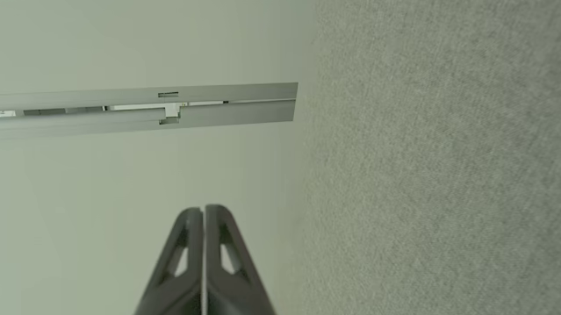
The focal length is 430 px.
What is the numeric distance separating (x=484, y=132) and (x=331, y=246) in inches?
6.58

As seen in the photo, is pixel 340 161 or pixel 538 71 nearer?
pixel 538 71

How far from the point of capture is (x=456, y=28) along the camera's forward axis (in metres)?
0.203

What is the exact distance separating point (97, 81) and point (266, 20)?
0.298 m

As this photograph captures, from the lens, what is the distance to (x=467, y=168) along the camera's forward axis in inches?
7.84

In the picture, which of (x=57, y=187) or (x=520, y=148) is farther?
(x=57, y=187)

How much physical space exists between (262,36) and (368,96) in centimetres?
49.4

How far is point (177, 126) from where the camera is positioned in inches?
30.49

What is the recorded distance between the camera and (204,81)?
74.5 cm

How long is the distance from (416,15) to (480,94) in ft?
0.201

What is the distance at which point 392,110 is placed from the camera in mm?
251

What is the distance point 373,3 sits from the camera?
10.77 inches

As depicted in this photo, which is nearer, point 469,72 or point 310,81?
point 469,72

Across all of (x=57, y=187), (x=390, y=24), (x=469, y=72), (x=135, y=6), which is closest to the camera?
(x=469, y=72)

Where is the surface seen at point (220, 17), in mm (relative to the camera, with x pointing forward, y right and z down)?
(702, -97, -226)

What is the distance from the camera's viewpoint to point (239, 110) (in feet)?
2.601

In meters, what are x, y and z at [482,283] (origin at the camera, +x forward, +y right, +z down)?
(0.193, 0.081, 0.052)

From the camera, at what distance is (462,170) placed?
7.96 inches

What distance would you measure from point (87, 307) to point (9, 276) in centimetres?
19.1

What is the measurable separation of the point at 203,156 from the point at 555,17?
0.698 metres

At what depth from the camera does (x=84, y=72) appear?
2.236ft

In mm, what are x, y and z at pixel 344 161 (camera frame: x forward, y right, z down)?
(312, 42, 3)

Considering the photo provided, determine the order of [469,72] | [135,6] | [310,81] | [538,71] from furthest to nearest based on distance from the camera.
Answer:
[135,6]
[310,81]
[469,72]
[538,71]
